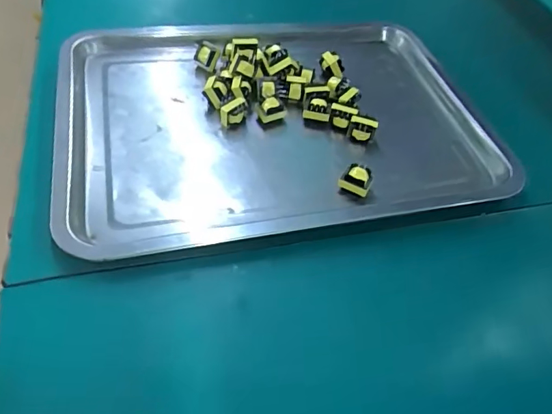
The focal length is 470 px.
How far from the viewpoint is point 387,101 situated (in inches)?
18.79

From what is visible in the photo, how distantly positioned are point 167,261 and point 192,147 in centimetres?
12.2

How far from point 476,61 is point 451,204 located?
1.24 meters

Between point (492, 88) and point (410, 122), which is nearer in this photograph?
point (410, 122)

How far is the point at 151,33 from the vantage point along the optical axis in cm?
49.4

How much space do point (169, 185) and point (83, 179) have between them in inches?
2.76

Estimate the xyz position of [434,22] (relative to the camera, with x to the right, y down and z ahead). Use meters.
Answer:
(0.467, -0.541, 1.390)

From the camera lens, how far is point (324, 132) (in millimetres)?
446

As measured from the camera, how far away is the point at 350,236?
37.2 centimetres

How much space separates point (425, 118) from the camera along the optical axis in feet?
1.55

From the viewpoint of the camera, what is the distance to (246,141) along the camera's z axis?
43.5 centimetres

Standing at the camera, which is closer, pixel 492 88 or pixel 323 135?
pixel 323 135

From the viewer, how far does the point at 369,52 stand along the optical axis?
528 millimetres

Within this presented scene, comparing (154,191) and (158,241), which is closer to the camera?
(158,241)

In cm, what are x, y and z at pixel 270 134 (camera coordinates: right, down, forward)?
(-0.5, -6.7, 43.9)

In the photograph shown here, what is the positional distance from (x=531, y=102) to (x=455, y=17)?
0.38 metres

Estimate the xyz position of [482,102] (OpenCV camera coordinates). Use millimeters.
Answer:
(672, -341, 1539)

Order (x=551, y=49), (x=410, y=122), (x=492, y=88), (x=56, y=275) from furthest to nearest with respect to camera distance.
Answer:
1. (x=492, y=88)
2. (x=551, y=49)
3. (x=410, y=122)
4. (x=56, y=275)

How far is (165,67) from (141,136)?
0.10 meters

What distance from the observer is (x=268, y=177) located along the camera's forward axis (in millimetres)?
400

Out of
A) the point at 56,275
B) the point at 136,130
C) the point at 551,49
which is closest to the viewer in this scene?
the point at 56,275

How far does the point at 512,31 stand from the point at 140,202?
131.6 centimetres

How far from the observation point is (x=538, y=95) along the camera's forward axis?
145.6 cm
